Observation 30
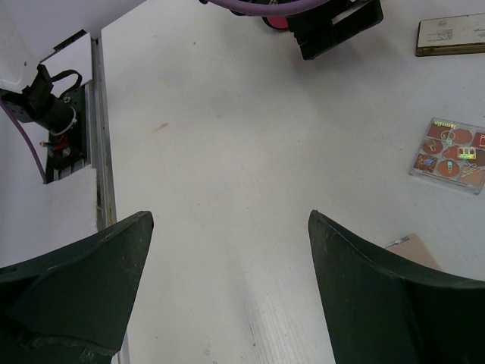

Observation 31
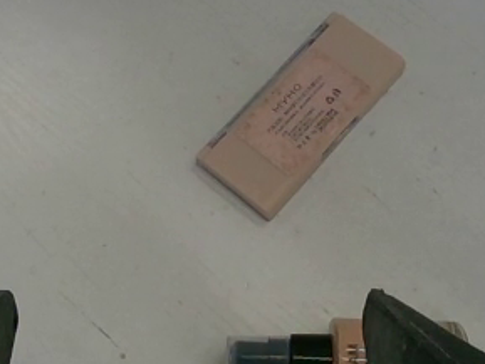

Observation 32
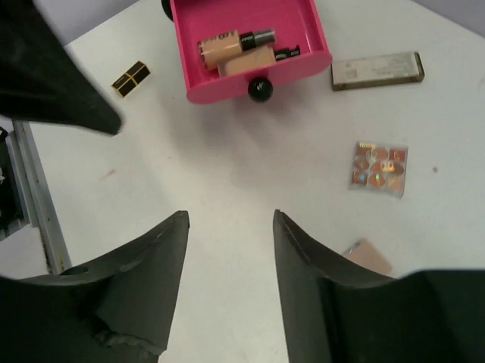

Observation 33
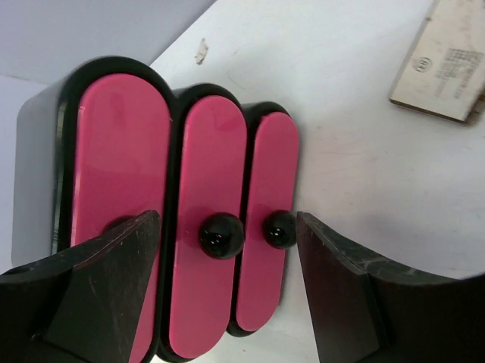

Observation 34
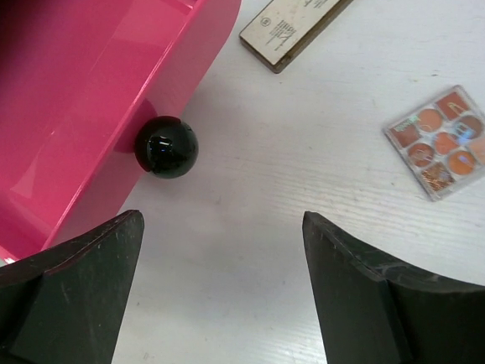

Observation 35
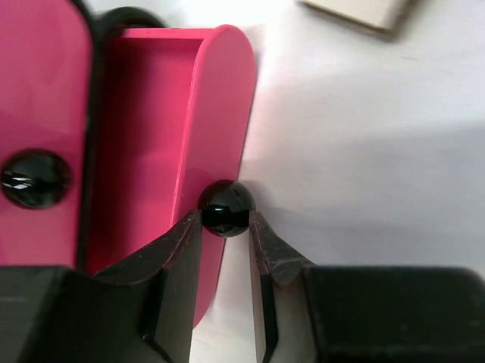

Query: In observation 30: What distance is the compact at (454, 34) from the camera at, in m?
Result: approximately 0.36 meters
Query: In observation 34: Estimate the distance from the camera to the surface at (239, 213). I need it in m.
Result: approximately 0.29 meters
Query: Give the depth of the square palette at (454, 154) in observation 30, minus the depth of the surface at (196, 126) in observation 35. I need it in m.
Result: 0.17 meters
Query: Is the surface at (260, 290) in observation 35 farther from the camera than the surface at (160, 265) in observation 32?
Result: nope
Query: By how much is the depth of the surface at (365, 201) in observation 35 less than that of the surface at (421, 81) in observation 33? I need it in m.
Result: 0.05 meters
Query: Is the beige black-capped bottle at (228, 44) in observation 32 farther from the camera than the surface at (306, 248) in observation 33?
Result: yep
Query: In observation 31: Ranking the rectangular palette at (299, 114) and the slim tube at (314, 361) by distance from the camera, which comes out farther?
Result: the rectangular palette
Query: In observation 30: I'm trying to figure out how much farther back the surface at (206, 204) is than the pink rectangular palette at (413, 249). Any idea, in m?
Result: approximately 0.12 meters
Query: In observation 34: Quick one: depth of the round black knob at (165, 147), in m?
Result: approximately 0.14 meters
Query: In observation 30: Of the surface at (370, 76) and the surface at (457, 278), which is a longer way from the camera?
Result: the surface at (370, 76)
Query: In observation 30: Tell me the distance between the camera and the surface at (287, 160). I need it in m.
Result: approximately 0.38 meters
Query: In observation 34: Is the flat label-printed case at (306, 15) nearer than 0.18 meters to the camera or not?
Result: nope
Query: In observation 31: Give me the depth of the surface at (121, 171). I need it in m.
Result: approximately 0.32 meters
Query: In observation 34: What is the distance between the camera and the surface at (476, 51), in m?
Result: approximately 0.27 meters
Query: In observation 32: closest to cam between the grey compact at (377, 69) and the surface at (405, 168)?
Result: the surface at (405, 168)
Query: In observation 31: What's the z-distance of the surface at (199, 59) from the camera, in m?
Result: approximately 0.34 meters
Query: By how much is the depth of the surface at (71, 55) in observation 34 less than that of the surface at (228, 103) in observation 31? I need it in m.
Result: 0.14 meters
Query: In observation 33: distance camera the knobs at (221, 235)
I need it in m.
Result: approximately 0.20 meters
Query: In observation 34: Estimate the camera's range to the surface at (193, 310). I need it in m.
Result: approximately 0.29 meters
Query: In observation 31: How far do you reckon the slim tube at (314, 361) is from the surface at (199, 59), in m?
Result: approximately 0.17 meters
